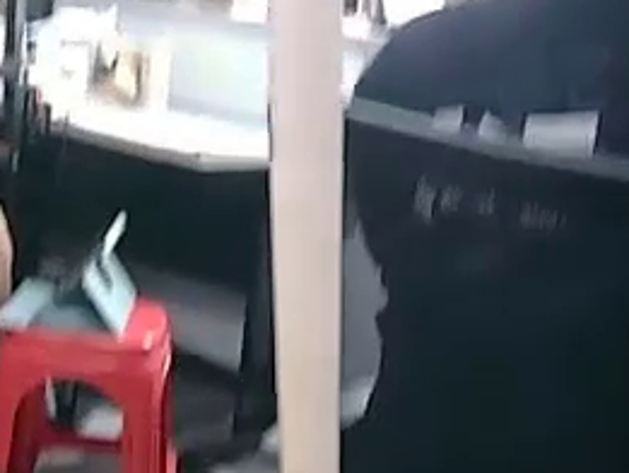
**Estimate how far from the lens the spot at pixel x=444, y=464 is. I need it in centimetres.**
65.3cm.

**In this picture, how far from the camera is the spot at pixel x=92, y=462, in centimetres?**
155.8cm.

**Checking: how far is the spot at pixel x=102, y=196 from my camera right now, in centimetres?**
196.8cm.

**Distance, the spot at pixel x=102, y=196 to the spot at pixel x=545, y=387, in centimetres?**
146.2cm.

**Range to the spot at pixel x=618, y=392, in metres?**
0.587m.

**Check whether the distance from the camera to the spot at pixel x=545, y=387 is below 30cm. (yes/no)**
No.

